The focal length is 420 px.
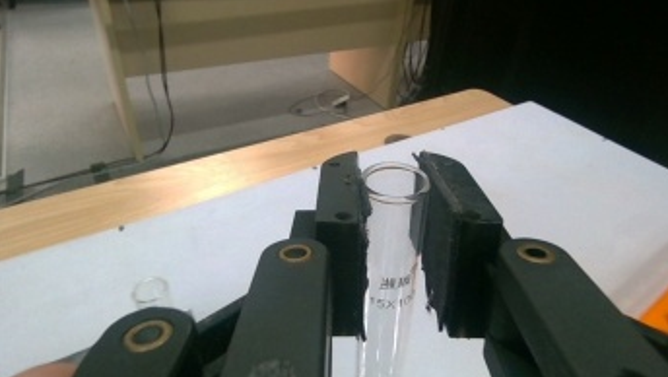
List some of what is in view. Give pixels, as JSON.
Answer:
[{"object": "clear glass test tube", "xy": [387, 249]}]

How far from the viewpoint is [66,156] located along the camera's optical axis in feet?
5.394

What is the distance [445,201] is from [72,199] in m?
0.453

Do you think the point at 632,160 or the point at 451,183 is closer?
the point at 451,183

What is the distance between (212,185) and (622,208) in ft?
1.469

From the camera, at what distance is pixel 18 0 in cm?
321.0

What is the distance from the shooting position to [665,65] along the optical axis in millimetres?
1005

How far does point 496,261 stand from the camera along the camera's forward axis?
2.93 inches

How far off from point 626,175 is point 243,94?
1.875m

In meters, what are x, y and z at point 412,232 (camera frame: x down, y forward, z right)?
(0.010, 0.096, 0.018)

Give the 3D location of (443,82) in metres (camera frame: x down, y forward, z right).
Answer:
(-0.396, 1.559, 0.411)

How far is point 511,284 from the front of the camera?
0.222 feet

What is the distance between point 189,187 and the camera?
460mm

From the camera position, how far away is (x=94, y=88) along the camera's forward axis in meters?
2.118

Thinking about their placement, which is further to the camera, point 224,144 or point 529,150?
point 224,144

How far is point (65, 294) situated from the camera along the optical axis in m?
0.318

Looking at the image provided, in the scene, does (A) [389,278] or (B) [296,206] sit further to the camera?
(B) [296,206]

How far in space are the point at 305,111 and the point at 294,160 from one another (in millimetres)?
1552
